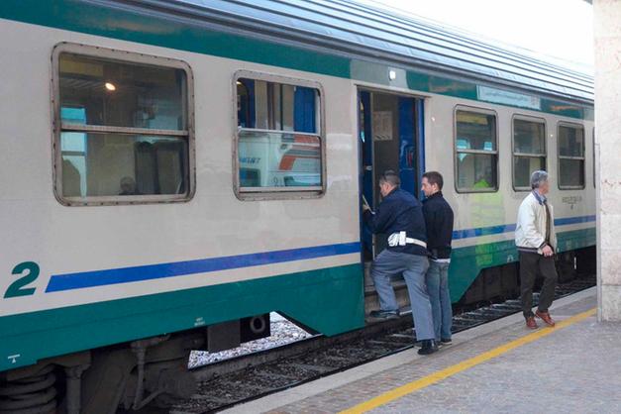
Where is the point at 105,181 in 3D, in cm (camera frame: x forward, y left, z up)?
(479, 125, 15)

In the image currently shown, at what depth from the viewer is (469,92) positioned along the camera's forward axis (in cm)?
844

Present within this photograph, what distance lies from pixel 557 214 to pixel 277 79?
574 cm

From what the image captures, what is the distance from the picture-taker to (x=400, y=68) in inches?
291

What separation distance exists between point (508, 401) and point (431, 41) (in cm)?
427

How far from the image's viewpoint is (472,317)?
9703mm

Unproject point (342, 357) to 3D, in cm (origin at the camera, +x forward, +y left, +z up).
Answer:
(764, -31, -147)

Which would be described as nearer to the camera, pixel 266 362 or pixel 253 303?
pixel 253 303

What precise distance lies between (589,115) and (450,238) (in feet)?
17.1

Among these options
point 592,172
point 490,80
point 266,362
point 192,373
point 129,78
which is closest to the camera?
point 129,78

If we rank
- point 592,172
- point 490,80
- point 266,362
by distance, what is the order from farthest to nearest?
point 592,172 > point 490,80 > point 266,362

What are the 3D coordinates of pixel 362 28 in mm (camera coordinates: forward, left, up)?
(7129, -478, 1629)

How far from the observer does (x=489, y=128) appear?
8.82 metres

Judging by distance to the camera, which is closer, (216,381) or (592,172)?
(216,381)

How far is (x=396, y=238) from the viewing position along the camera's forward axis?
683 centimetres

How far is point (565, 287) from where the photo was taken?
480 inches

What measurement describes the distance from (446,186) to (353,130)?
1.69 meters

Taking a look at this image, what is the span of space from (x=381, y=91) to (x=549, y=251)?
2.41 metres

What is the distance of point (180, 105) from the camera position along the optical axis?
523cm

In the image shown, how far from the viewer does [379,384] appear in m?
5.82

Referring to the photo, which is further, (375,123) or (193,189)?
(375,123)

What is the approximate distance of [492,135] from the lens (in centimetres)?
885

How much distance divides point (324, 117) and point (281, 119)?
487mm
